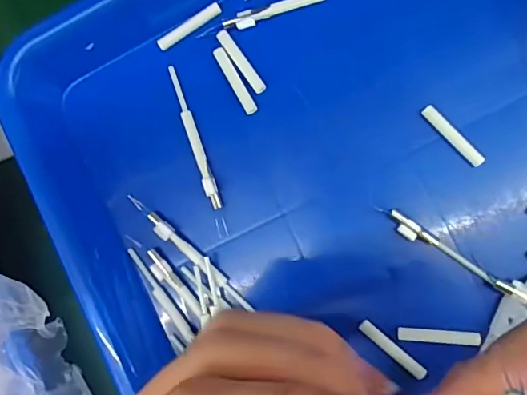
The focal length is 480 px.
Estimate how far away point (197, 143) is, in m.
0.218
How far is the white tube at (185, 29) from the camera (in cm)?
22.4
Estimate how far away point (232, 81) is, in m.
0.218
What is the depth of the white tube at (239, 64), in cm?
21.9
